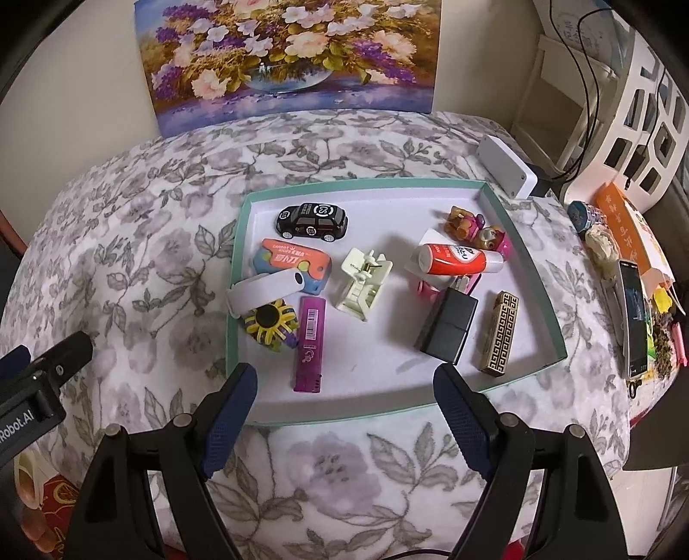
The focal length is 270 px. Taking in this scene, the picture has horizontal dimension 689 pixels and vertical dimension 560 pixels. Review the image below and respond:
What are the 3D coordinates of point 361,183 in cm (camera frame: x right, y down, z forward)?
(2.0, -12.4, 27.2)

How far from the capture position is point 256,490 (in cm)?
16.0

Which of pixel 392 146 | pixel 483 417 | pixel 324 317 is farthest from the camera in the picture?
pixel 392 146

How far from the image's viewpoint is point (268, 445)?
0.179 meters

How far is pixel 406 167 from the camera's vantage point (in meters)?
0.328

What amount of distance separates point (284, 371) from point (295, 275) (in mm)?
78

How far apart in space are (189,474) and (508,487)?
0.264ft

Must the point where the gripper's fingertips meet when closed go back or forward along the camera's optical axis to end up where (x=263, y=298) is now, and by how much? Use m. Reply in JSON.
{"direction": "forward", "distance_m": 0.052}

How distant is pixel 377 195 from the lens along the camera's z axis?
288 millimetres

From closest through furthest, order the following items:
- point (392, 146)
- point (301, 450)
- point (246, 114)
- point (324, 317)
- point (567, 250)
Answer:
point (301, 450)
point (324, 317)
point (567, 250)
point (392, 146)
point (246, 114)

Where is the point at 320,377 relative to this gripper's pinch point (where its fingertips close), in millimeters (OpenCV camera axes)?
(-19, 26, 68)

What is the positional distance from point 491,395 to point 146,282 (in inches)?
14.98

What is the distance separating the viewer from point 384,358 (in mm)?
211

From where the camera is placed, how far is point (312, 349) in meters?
0.203

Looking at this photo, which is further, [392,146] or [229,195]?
[392,146]

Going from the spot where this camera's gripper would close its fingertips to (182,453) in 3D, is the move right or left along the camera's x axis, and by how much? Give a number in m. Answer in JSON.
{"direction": "left", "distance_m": 0.047}

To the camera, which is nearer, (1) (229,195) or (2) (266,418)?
(2) (266,418)

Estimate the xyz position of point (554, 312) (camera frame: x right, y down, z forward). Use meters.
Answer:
(0.204, 0.016, 0.195)

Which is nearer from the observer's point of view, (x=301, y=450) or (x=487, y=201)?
(x=301, y=450)

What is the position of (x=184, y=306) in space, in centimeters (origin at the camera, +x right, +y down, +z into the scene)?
(-16.2, 1.0, 23.5)

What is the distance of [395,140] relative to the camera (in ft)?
1.156

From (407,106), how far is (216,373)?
0.538 meters

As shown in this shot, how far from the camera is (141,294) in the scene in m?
0.241

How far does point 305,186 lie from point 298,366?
18.6 cm

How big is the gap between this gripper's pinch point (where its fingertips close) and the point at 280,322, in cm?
7.3

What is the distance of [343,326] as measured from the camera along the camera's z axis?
223 millimetres

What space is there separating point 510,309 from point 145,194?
50.9 cm
